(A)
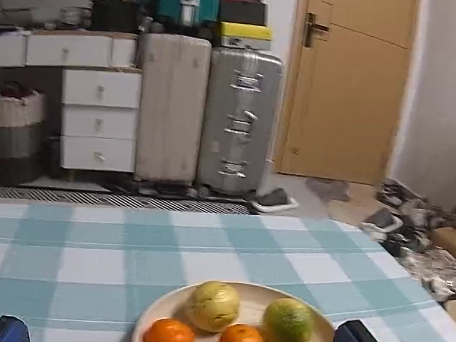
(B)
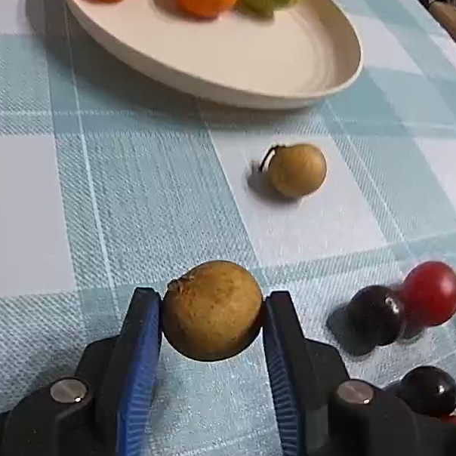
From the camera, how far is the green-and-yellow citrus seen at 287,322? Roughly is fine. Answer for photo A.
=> 12 inches
